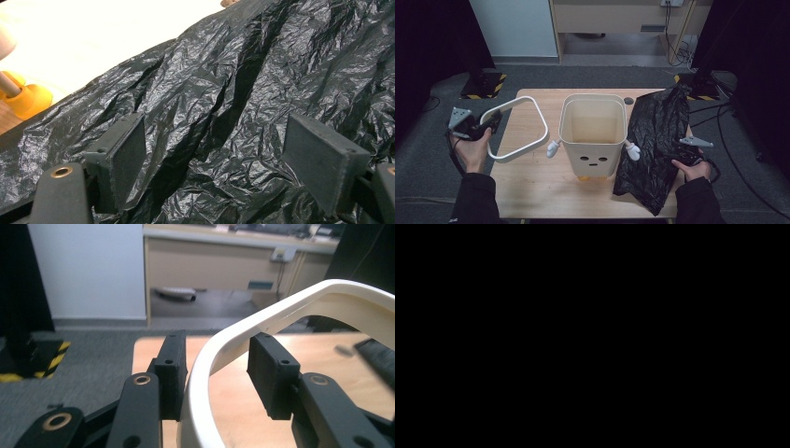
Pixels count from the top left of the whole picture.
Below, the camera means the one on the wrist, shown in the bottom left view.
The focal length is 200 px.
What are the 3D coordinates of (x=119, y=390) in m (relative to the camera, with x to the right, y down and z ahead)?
(-0.427, 0.298, 1.099)

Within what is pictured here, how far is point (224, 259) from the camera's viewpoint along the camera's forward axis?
1.469m

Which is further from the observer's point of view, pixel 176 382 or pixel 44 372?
pixel 44 372

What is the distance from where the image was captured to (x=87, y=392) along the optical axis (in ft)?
3.497

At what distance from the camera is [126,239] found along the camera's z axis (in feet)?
4.125

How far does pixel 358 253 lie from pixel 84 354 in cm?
189.5

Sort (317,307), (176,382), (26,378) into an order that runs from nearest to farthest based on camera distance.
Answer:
(176,382)
(317,307)
(26,378)

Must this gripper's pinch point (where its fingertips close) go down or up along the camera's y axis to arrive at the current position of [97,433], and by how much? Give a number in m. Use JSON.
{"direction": "down", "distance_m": 0.022}

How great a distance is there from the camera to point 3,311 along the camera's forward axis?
3.323 ft

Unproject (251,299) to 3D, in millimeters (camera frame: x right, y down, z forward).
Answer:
(614, -414, 2340)

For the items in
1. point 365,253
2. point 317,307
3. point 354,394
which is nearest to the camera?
point 317,307

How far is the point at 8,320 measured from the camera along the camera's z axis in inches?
40.84

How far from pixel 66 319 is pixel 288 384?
1721 mm

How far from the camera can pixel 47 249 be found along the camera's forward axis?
1199 mm

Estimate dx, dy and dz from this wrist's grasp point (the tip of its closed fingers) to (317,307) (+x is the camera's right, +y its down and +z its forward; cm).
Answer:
(8.9, -3.1, 5.3)

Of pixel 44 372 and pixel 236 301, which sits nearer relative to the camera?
pixel 44 372

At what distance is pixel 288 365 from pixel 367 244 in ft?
5.510

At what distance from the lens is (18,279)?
101.9 centimetres

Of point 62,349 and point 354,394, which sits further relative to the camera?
point 62,349

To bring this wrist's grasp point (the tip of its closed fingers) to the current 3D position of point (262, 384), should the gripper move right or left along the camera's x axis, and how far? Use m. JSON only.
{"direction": "right", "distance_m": 0.017}

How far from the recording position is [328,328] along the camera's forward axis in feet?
5.180

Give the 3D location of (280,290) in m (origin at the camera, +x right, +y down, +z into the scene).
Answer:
(0.693, -0.382, 1.706)

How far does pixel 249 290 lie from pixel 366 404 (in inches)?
53.74

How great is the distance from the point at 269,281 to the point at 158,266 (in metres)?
0.885

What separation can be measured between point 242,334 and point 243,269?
5.153 ft

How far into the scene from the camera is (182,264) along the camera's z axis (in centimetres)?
144.2

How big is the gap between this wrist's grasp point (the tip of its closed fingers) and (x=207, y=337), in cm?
41.9
